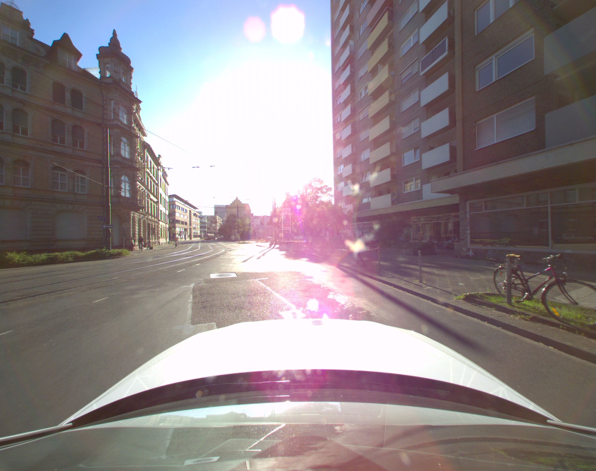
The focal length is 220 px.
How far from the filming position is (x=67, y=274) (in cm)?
953

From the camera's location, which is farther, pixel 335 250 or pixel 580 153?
pixel 335 250

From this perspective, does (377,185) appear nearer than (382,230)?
No

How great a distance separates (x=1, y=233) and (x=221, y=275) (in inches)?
886

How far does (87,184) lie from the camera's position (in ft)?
71.6

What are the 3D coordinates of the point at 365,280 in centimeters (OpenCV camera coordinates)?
(212, 156, 752)

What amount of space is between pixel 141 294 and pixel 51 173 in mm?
23893

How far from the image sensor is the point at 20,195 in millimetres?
18459

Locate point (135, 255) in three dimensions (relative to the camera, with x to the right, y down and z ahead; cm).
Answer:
(-1540, 196, 2057)

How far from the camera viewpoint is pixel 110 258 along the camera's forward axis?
18185 mm

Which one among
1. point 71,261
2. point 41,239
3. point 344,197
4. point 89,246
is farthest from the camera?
point 344,197

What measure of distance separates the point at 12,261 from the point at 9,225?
22.7 ft

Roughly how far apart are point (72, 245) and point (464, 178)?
102 ft

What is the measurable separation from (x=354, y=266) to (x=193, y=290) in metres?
6.91

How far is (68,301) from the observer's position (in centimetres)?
516

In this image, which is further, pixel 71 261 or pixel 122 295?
pixel 71 261

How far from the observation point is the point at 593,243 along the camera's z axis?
771 cm

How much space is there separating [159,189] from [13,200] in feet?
94.9

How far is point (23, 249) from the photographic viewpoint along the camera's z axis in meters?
18.4

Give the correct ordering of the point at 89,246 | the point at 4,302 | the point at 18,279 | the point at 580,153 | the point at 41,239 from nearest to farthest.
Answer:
the point at 4,302, the point at 580,153, the point at 18,279, the point at 41,239, the point at 89,246

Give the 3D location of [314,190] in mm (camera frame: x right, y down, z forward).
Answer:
(2812, -9730, 50015)

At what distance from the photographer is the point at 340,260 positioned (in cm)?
1300

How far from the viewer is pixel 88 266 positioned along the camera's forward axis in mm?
12405
